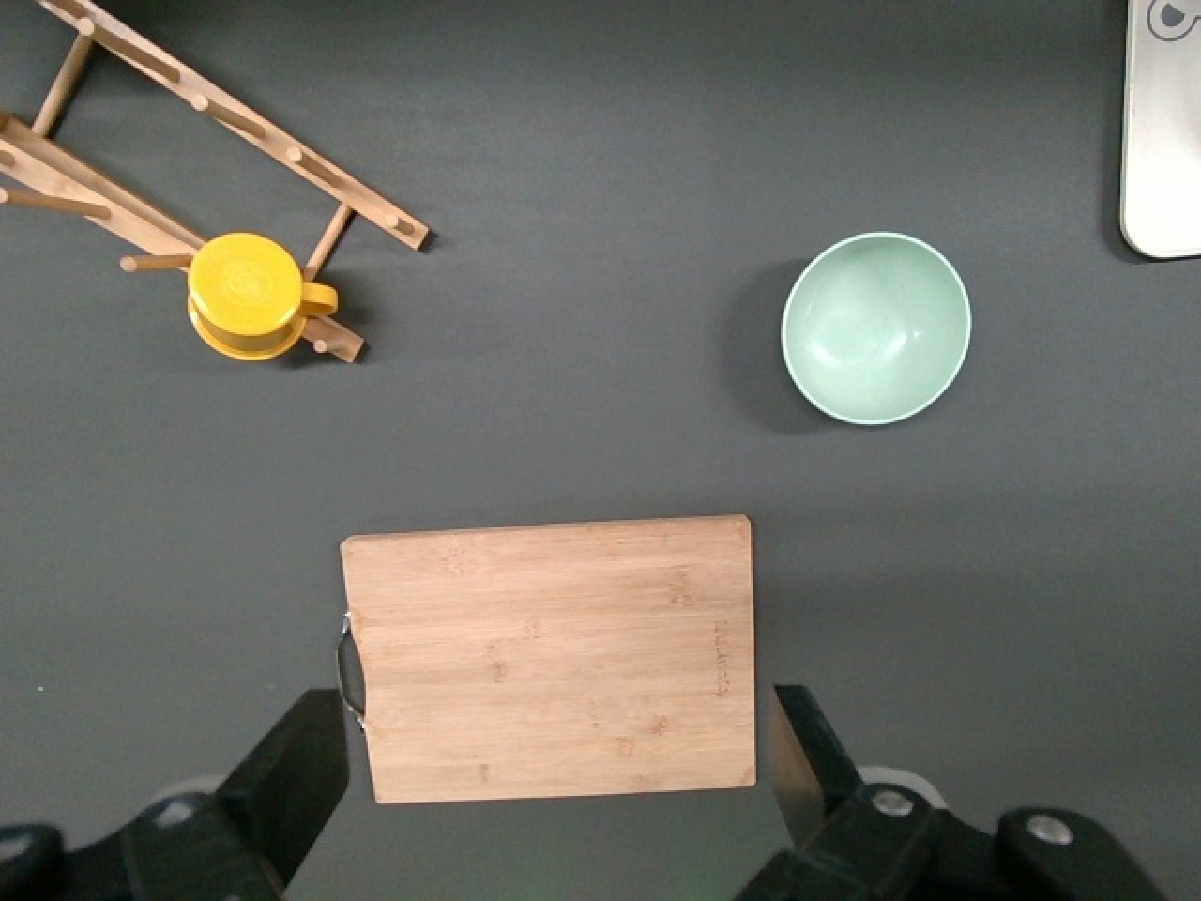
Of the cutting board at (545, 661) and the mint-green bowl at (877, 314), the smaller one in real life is the mint-green bowl.
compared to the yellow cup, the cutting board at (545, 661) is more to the right in this shot.
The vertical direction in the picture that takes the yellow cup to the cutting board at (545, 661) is down.
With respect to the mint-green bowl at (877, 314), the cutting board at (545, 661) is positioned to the left in the frame.
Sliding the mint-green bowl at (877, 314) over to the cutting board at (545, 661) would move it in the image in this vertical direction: down.
